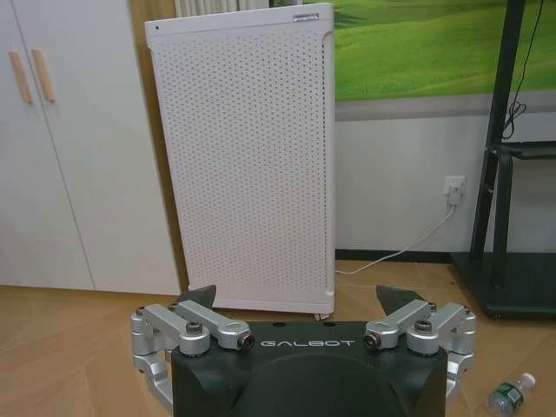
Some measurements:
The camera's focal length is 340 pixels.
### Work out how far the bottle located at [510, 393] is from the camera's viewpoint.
90.5 cm.

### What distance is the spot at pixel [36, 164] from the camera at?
128.4 cm.

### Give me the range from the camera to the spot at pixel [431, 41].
133.4 cm.

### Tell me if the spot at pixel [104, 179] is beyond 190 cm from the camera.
No.

